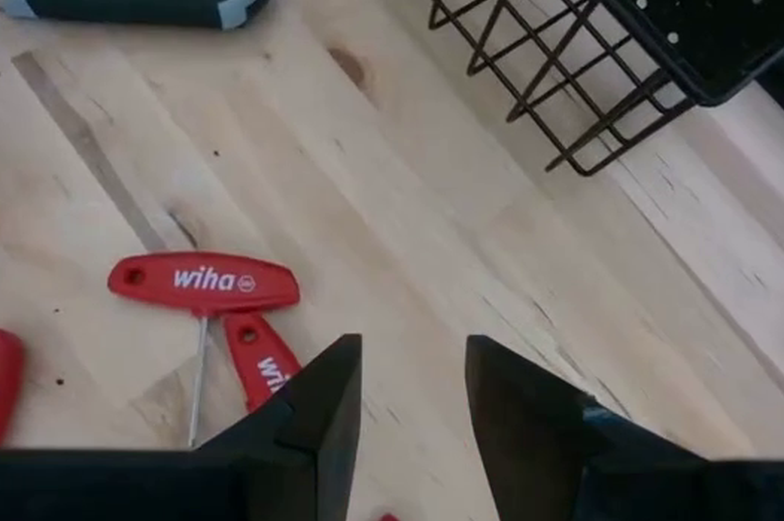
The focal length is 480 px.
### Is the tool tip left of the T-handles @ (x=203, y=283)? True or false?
False.

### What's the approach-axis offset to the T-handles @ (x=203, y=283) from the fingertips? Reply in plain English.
Measured along the approach axis, the fingertips are short of the T-handles @ (x=203, y=283) by 8.7 cm.

